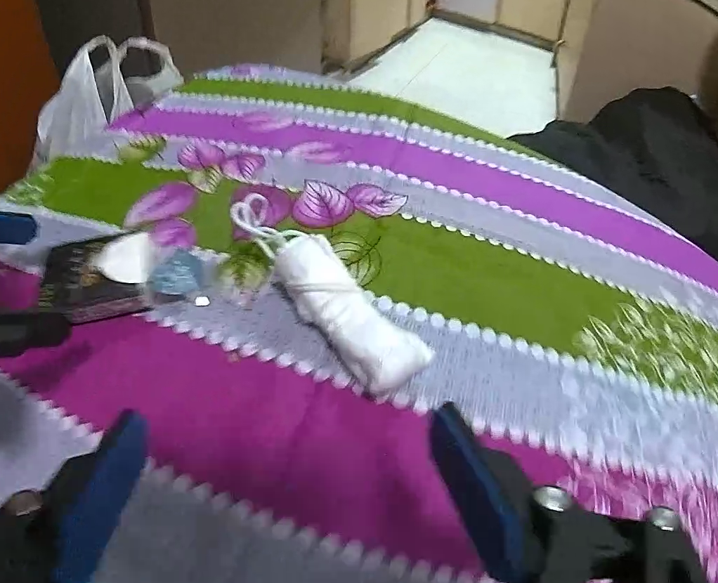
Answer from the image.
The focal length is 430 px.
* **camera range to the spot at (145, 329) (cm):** 19.1
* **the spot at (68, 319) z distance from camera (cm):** 14.4
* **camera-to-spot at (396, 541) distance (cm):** 14.1
